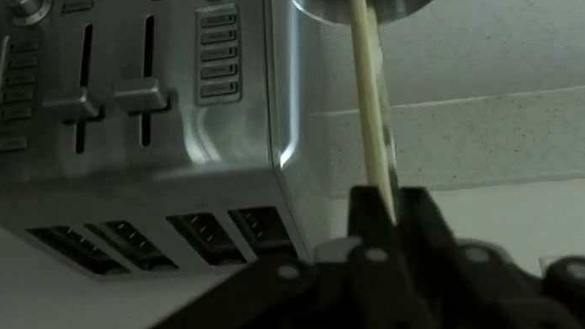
Could you estimate how far the surface at (47,135) is from the camera, in centimeters? Tell me briefly.
Answer: 41.3 centimeters, roughly.
From this vantage point, how far off is the surface at (231,67), in centimeters? Tell me briefly.
Answer: About 41.3 centimeters.
Give me the range from the camera to the toaster at (124,103). I need it in centimeters. Tell me briefly.
Answer: The toaster at (124,103) sits about 39.6 centimeters away.
Okay, the surface at (393,4) versus the surface at (30,186): which one's closer to the camera? Tell me briefly.
Answer: The surface at (393,4) is closer to the camera.
